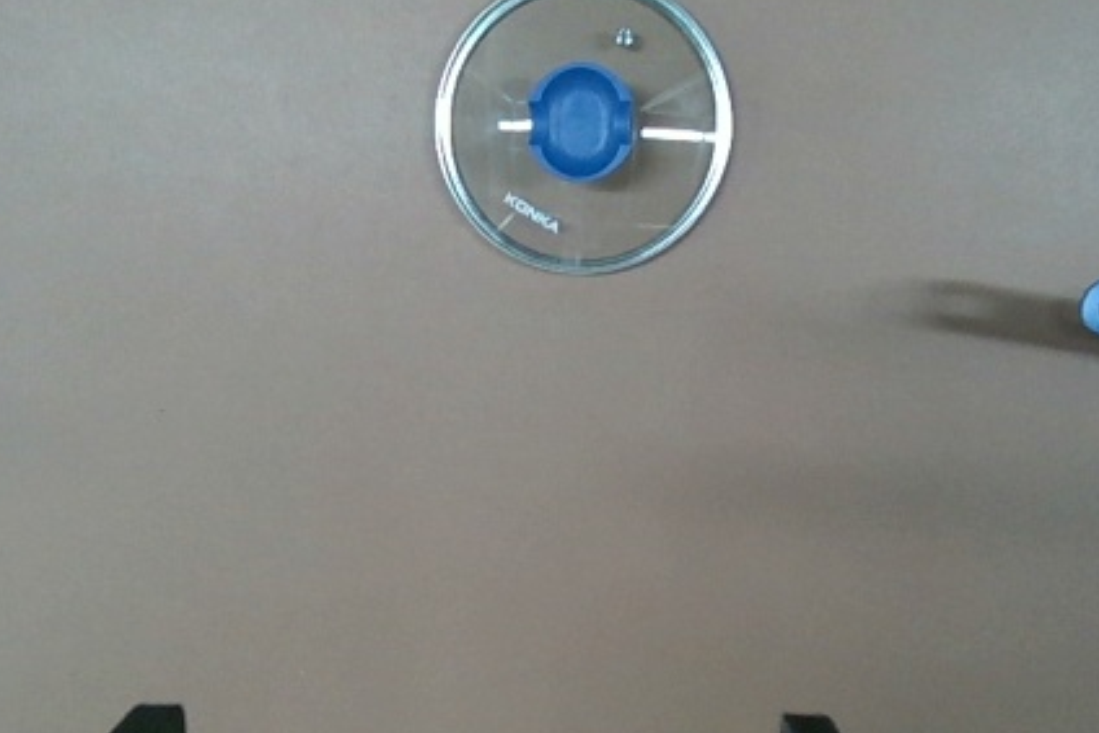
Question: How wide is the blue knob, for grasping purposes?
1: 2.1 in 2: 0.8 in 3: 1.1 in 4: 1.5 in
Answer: 1

